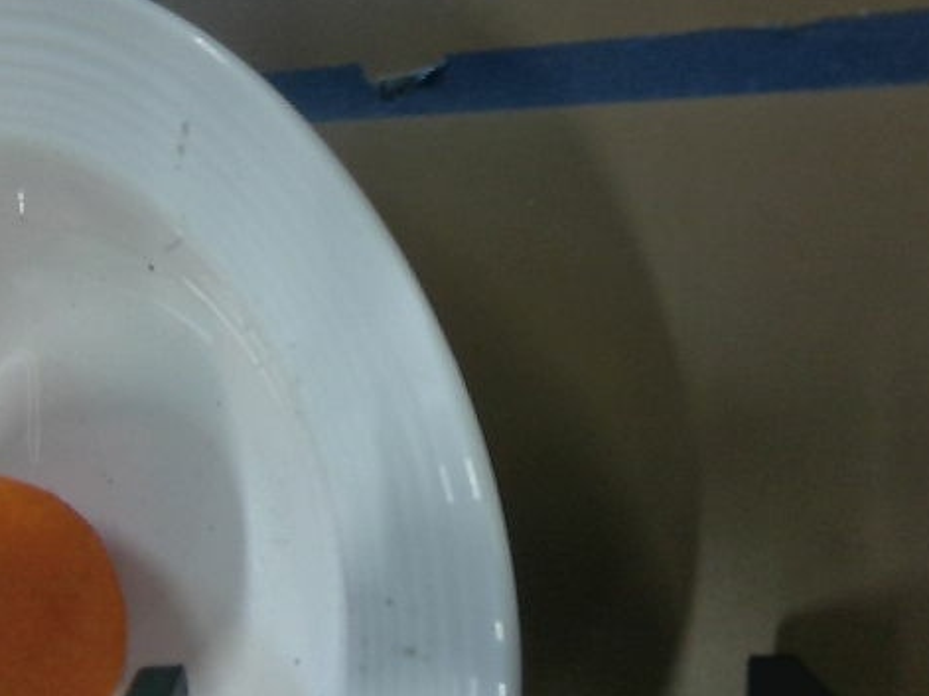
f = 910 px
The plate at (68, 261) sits 0.111 m from the gripper's fingertips.
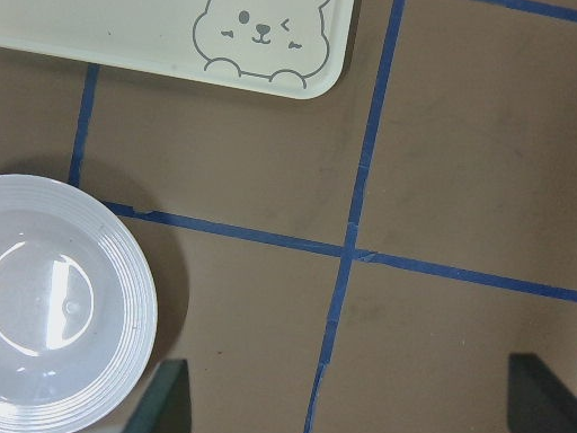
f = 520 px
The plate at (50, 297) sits 0.377 m from the gripper's fingertips.
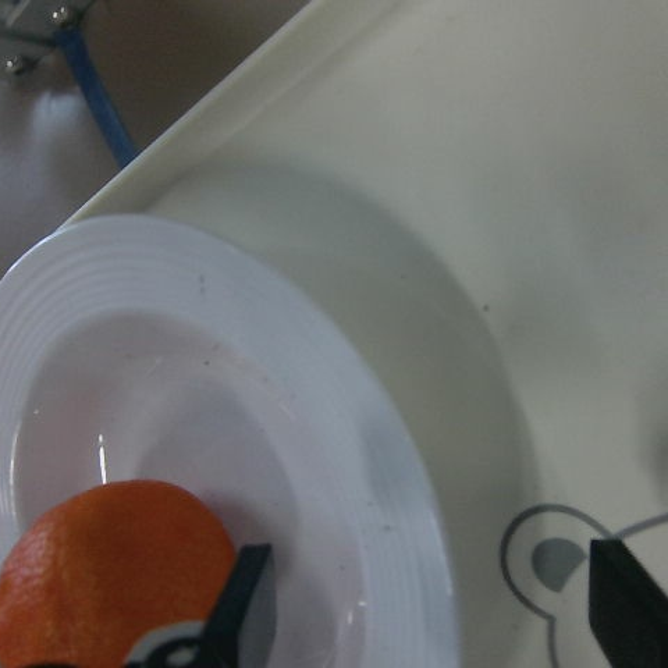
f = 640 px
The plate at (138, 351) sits 0.135 m from the gripper's fingertips.
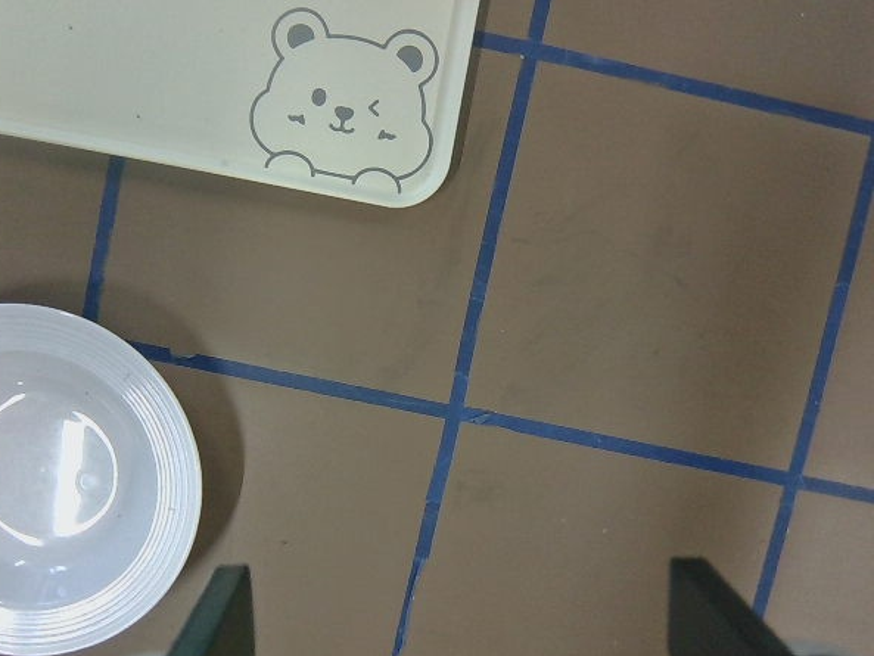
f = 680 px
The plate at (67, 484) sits 0.372 m from the gripper's fingertips.
